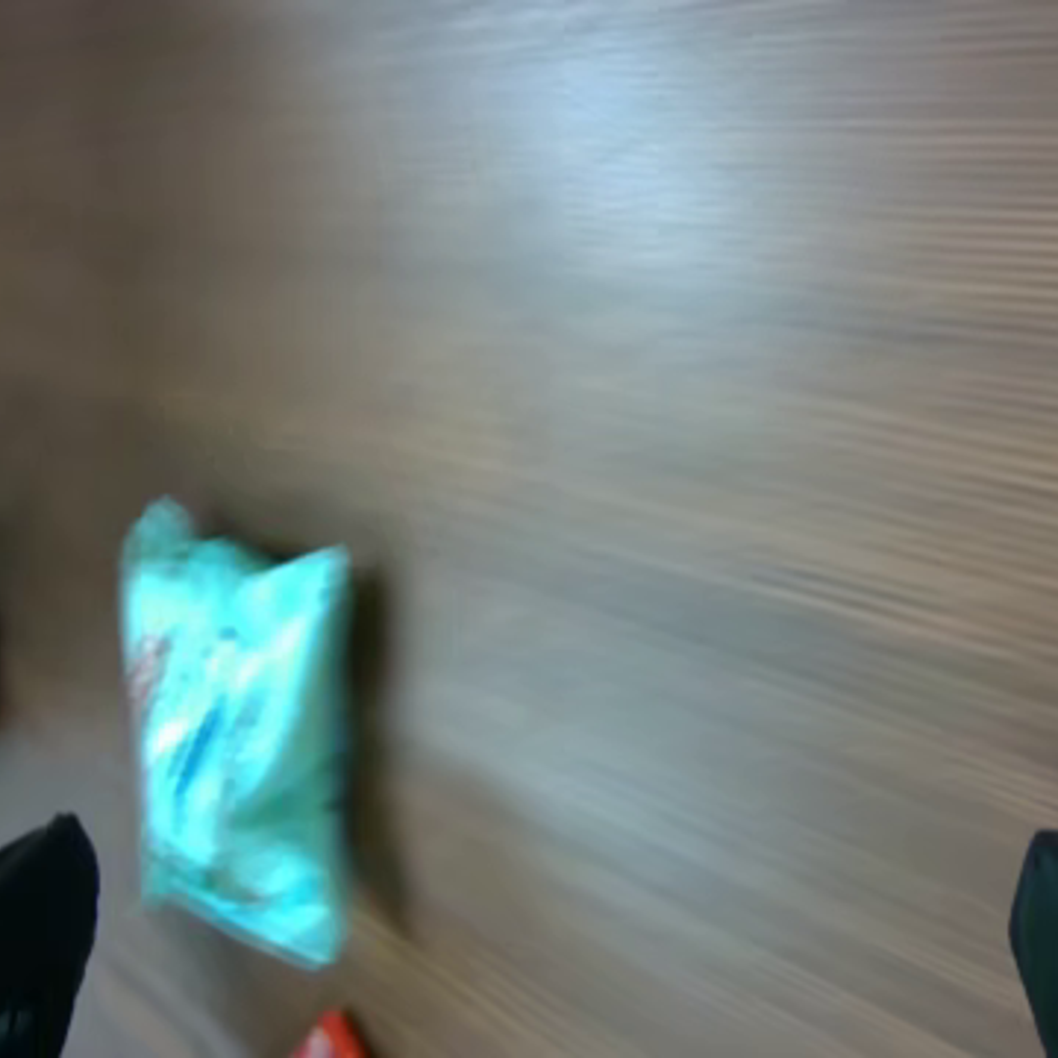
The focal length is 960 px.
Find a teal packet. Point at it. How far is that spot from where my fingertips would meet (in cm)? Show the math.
Where the fingertips would meet: pixel (553, 876), depth ≈ 9.5 cm
Teal packet: pixel (233, 621), depth ≈ 25.2 cm
Ahead = object depth − fingertip depth = 25.2 − 9.5 = 15.7 cm
Right of the fingertips ≈ -8.5 cm
Down from the fingertips ≈ -1.0 cm
Distance = √(ahead² + right² + down²) = √(15.7² + (-8.5)² + (-1.0)²) = 17.9 cm
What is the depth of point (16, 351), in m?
0.330
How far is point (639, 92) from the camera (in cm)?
18.3
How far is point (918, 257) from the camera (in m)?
0.161
